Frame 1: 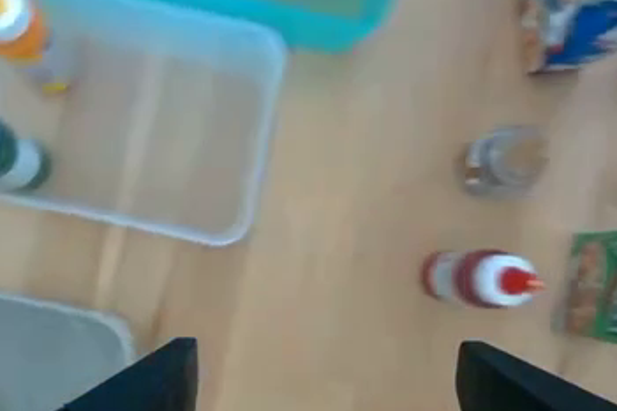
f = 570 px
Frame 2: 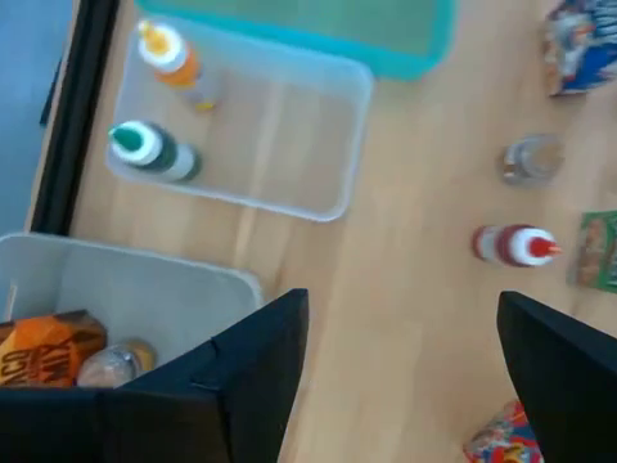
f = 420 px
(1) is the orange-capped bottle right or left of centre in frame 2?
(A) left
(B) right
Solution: (A) left
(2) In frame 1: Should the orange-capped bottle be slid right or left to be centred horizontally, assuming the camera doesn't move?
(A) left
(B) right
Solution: (B) right
